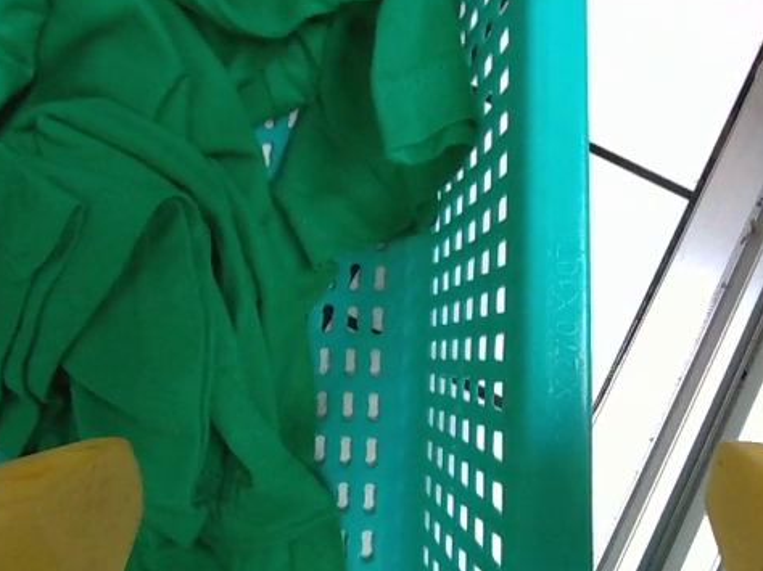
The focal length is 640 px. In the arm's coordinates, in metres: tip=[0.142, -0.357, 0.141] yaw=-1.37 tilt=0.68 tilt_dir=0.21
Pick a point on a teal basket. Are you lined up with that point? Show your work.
Teal basket: at (451, 333)
Spot straight below the gripper: (421, 423)
Error right in the image ≈ 0.009 m
Error up in the image ≈ 0.027 m
Image right, in the arm's axes = (cos(yaw), sin(yaw)) = (cos(-1.37), sin(-1.37)) = (0.199, -0.980)
Image up, in the arm's axes = (-sin(yaw), cos(yaw)) = (0.980, 0.199)
Move = error right · image right + error up · image up = 0.009 · (0.199, -0.980) + 0.027 · (0.980, 0.199) = (0.028, -0.003) m
Goal = tip + move = (0.142, -0.357) + (0.028, -0.003) = (0.170, -0.360) m
Length of the move = √(0.028² + (-0.003)²) = 0.028 m
Lined up (within 0.02 m)? 0.028 ≥ 0.02, so no
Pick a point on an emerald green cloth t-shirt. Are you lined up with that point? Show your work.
Emerald green cloth t-shirt: at (115, 275)
Spot straight below the gripper: (421, 423)
Error right in the image ≈ -0.085 m
Error up in the image ≈ 0.042 m
Image right, in the arm's axes = (cos(yaw), sin(yaw)) = (cos(-1.37), sin(-1.37)) = (0.199, -0.980)
Image up, in the arm's axes = (-sin(yaw), cos(yaw)) = (0.980, 0.199)
Move = error right · image right + error up · image up = -0.085 · (0.199, -0.980) + 0.042 · (0.980, 0.199) = (0.024, 0.092) m
Goal = tip + move = (0.142, -0.357) + (0.024, 0.092) = (0.166, -0.265) m
Length of the move = √(0.024² + 0.092²) = 0.095 m
Lined up (within 0.02 m)? 0.095 ≥ 0.02, so no
